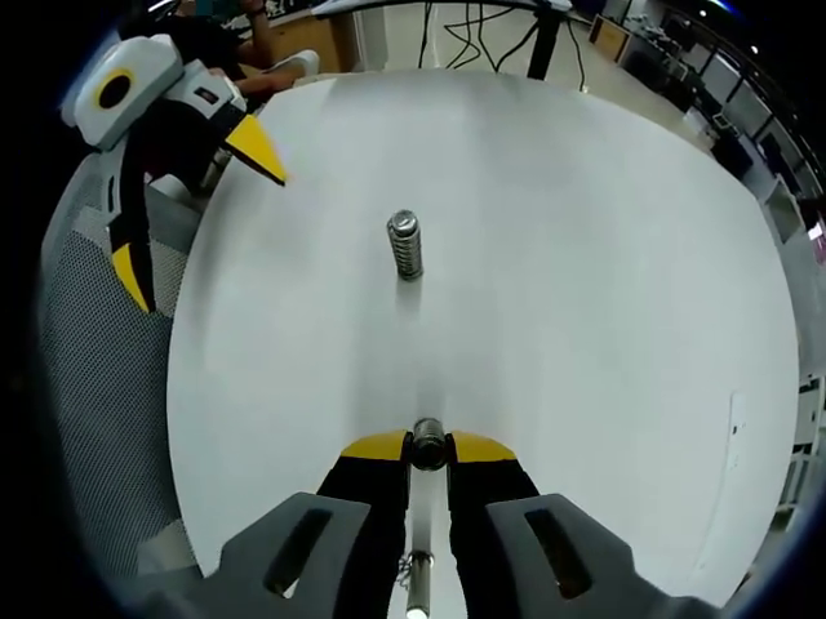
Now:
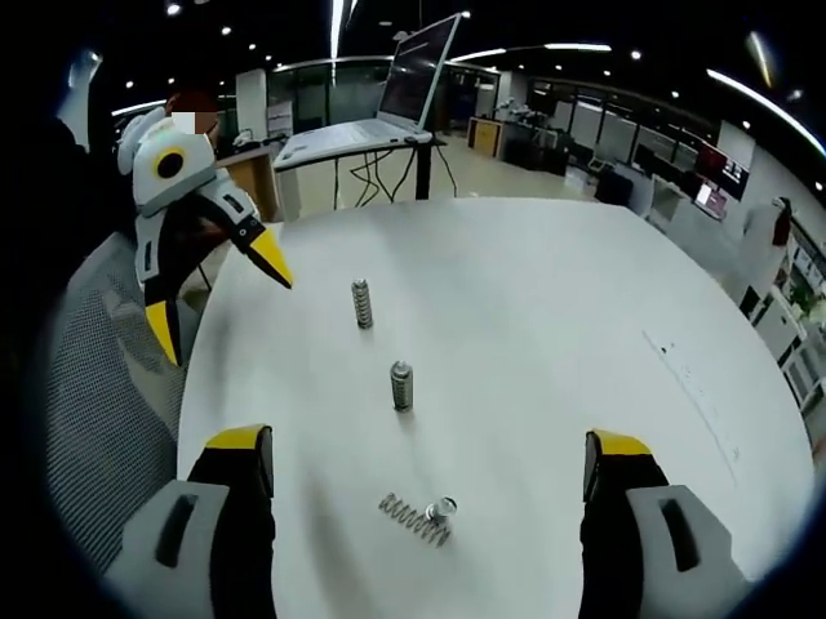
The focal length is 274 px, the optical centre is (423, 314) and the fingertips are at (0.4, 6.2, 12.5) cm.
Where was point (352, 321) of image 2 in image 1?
[390, 266]
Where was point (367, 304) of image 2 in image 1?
[414, 254]
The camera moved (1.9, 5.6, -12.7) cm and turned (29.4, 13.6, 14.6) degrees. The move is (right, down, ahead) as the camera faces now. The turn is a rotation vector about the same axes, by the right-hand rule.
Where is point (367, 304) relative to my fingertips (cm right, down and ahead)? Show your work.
Match in image 1: (414, 254)
Lens distortion: small
Corrected for the turn = (414, 254) rotated by (-29.4, -13.6, -14.6) degrees = (348, 411)
Disparity in y = 411 - 304 = 107 px
Pixels from centre = 411 - 314 = 97 px
Depth = (focal length · move down - pixels from centre · move ahead) / disparity = (274 · 5.6 - 97 · (-12.7)) / 107 = (1534.4 - (-1231.9)) / 107 = 2766.3 / 107 = 25.9 cm
Right of the camera = (x - centre x) · depth / focal length = (367 - 423) · 25.9 / 274 = -5.3 cm
Down from the camera = (y - centre y) · depth / focal length = (304 - 314) · 25.9 / 274 = -0.9 cm
From the fingertips = (right, down, depth) - fingertips = (-5.3, -0.9, 25.9) - (0.4, 6.2, 12.5) = (-5.7, -7.1, 13.4) cm
Would the fingertips close on that exact spot? no
